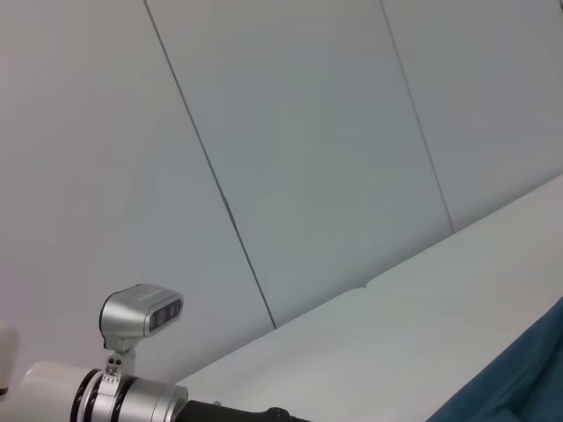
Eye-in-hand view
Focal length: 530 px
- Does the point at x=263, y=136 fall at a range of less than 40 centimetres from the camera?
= nope
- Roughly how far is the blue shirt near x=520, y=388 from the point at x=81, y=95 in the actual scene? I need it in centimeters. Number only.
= 63.8
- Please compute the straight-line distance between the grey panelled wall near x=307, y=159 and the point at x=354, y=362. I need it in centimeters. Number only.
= 35.6
